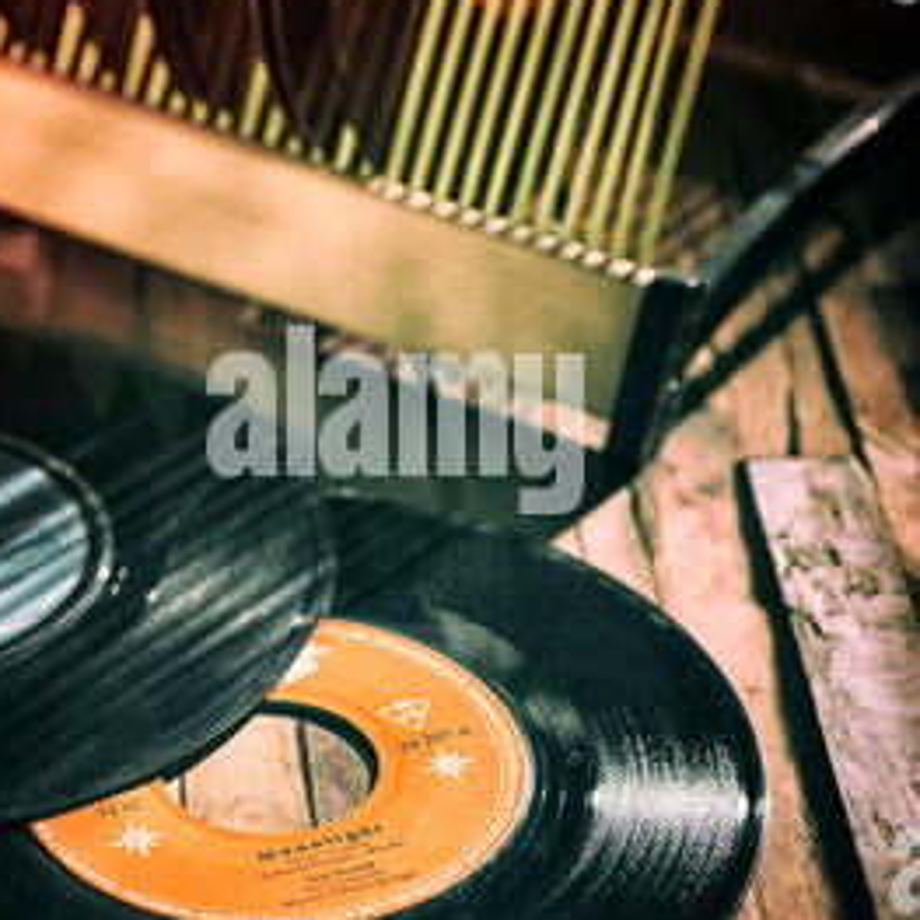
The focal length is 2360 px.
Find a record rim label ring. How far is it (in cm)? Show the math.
Position in the image: (358, 851)
Edge pixels: (99, 890), (519, 729)
Apparent size = √((519 - 99)² + (890 - 729)²) = 450 px
Physical size ≈ 8.3 cm
Depth = focal length × physical size / apparent size = 2360 × 8.3 / 450 = 43.5 cm
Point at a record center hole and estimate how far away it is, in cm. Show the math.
Position in the image: (281, 774)
Edge pixels: (180, 795), (376, 757)
Apparent size = √((376 - 180)² + (795 - 757)²) = 200 px
Physical size ≈ 3.9 cm
Depth = focal length × physical size / apparent size = 2360 × 3.9 / 200 = 46.0 cm
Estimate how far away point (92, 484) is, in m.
0.516
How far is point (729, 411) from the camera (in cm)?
59.2
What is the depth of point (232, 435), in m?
0.540
